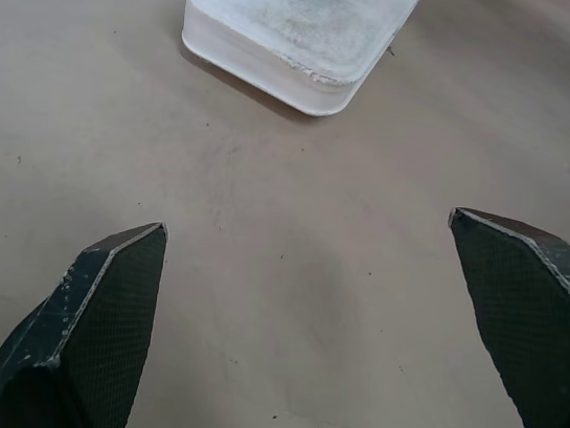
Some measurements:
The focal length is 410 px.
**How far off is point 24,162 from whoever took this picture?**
about 131 mm

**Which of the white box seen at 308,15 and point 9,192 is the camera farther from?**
the white box seen at 308,15

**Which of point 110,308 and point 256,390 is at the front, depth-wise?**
point 110,308

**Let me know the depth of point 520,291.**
about 74 mm

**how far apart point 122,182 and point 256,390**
about 81 mm

